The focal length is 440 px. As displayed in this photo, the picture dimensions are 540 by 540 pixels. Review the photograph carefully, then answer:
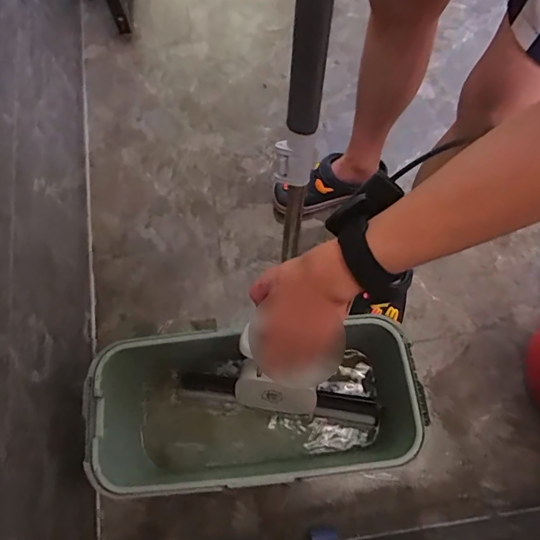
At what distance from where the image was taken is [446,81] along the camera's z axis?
1.19 m

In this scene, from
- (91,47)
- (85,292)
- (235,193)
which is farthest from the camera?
(91,47)

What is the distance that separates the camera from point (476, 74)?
1.721 feet

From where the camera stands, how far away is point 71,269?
928mm

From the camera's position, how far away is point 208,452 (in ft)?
2.79

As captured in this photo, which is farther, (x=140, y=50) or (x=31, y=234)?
(x=140, y=50)

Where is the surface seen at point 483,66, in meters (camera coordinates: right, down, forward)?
(0.251, -0.239, 0.518)

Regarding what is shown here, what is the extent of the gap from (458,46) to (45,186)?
1.13 meters

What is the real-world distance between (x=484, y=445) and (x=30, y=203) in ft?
3.14

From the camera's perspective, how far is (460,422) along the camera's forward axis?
33.36 inches

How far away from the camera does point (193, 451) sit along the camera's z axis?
0.85m

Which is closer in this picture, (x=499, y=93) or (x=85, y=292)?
(x=499, y=93)

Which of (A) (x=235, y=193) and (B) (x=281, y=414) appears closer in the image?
(B) (x=281, y=414)

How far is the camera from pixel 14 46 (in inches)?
32.69

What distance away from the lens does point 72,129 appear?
3.506 feet

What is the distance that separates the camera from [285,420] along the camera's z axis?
0.84m

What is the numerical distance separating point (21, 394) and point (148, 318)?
0.32 m

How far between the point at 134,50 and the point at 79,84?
20.1 cm

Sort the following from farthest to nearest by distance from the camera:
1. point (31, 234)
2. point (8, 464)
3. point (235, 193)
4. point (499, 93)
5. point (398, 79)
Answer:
point (235, 193)
point (31, 234)
point (398, 79)
point (8, 464)
point (499, 93)

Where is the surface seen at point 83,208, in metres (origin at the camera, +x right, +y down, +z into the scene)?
(-0.439, -0.145, 1.036)

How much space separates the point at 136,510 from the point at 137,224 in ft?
2.02

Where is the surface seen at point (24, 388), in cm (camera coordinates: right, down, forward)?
(-37.2, 17.9, 66.6)

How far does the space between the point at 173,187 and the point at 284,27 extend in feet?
2.01
